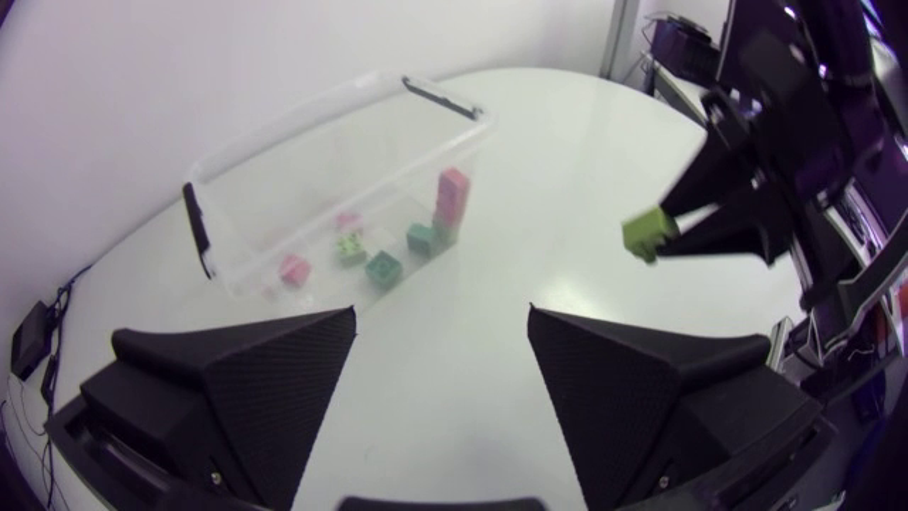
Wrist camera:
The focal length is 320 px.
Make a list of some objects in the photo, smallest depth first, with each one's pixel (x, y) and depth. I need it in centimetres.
1. pink block: [294, 270]; 21.4 cm
2. pink block: [453, 185]; 31.5 cm
3. clear plastic container: [336, 200]; 41.3 cm

